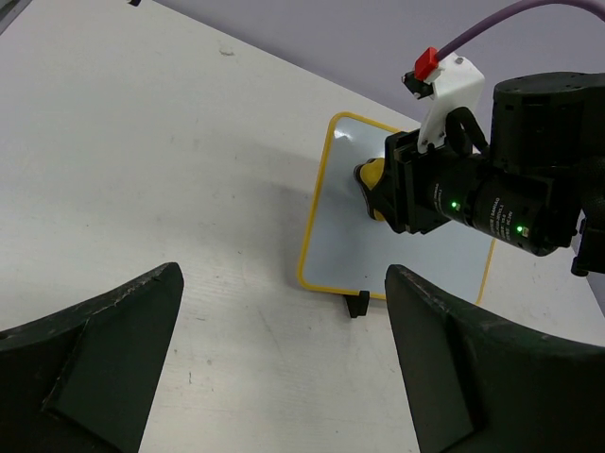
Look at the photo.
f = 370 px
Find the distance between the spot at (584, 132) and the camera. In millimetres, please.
221 millimetres
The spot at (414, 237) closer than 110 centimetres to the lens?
yes
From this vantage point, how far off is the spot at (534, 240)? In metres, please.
0.256 metres
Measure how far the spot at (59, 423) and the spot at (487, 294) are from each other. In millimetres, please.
654 millimetres
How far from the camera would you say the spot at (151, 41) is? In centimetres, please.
56.9 centimetres
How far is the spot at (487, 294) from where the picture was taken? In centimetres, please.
61.2 centimetres
